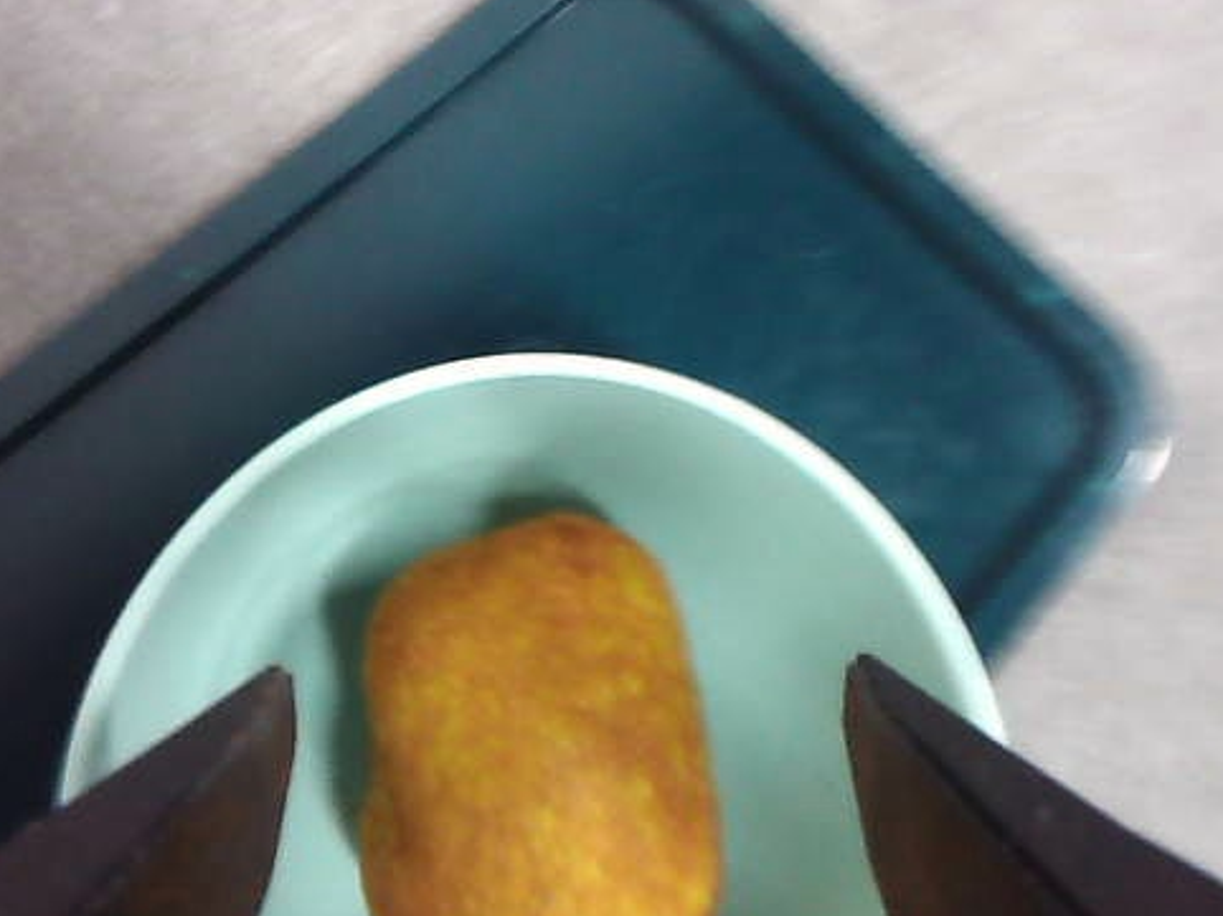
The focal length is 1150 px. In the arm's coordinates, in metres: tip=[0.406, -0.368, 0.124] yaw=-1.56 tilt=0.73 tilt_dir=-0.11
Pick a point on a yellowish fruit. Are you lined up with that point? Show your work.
Yellowish fruit: pixel (544, 759)
Spot straight below the gripper: (551, 734)
Gap right in the image: about -0.001 m
Gap up in the image: about -0.004 m
Image right, in the arm's axes = (cos(yaw), sin(yaw)) = (cos(-1.56), sin(-1.56)) = (0.011, -1.000)
Image up, in the arm's axes = (-sin(yaw), cos(yaw)) = (1.000, 0.011)
Move = gap right * image right + gap up * image up = -0.001 * (0.011, -1.000) + (-0.004) * (1.000, 0.011) = (-0.004, 0.001) m
Goal = tip + move = (0.406, -0.368) + (-0.004, 0.001) = (0.402, -0.367) m
Distance to move = sqrt((-0.004)^2 + 0.001^2) = 0.004 m
Lined up (within 0.02 m)? 0.004 < 0.02, so yes
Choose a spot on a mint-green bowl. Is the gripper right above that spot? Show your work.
Mint-green bowl: pixel (810, 544)
Spot straight below the gripper: (551, 734)
Gap right in the image: about 0.040 m
Gap up in the image: about 0.029 m
Image right, in the arm's axes = (cos(yaw), sin(yaw)) = (cos(-1.56), sin(-1.56)) = (0.011, -1.000)
Image up, in the arm's axes = (-sin(yaw), cos(yaw)) = (1.000, 0.011)
Move = gap right * image right + gap up * image up = 0.040 * (0.011, -1.000) + 0.029 * (1.000, 0.011) = (0.029, -0.040) m
Goal = tip + move = (0.406, -0.368) + (0.029, -0.040) = (0.435, -0.408) m
Distance to move = sqrt(0.029^2 + (-0.040)^2) = 0.049 m
Lined up (within 0.02 m)? 0.049 >= 0.02, so no
